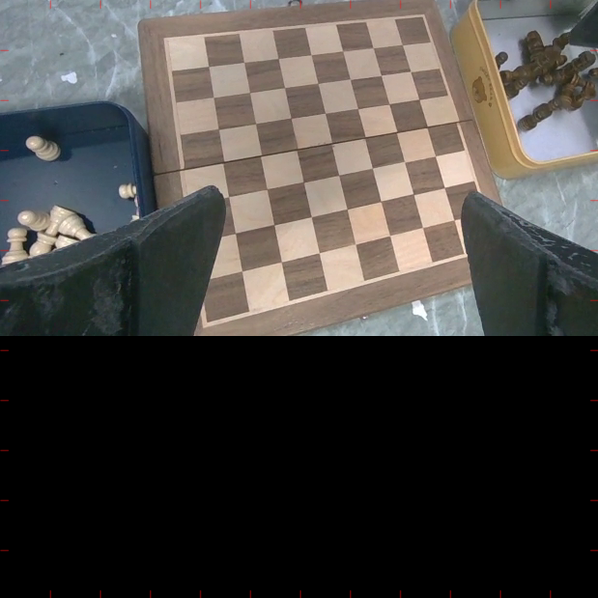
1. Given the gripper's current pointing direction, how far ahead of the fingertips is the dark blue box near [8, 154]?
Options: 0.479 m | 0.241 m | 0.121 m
0.121 m
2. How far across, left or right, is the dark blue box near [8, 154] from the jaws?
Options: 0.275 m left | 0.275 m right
0.275 m left
